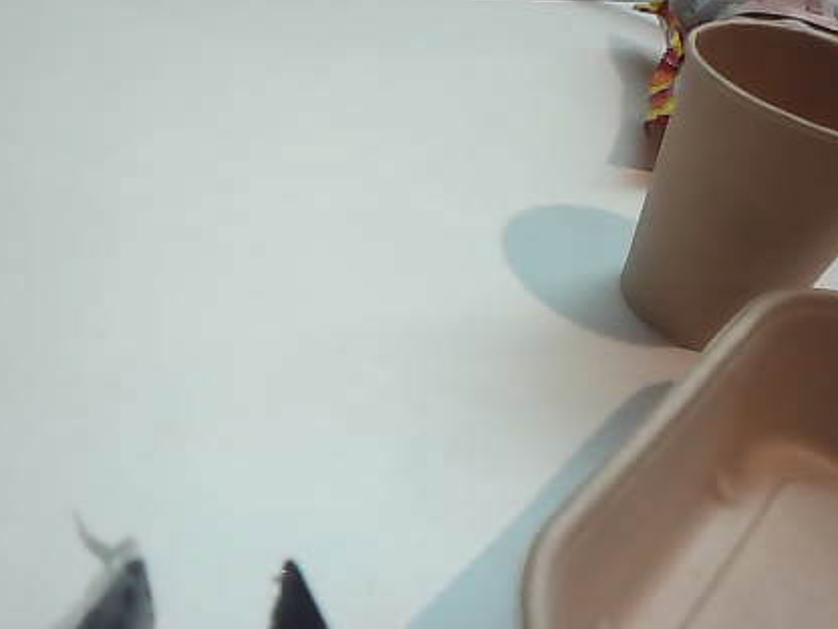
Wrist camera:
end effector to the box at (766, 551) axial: 11.4 cm.
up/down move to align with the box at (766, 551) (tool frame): Down 12.0 cm.
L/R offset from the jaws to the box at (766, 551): Right 13.6 cm.
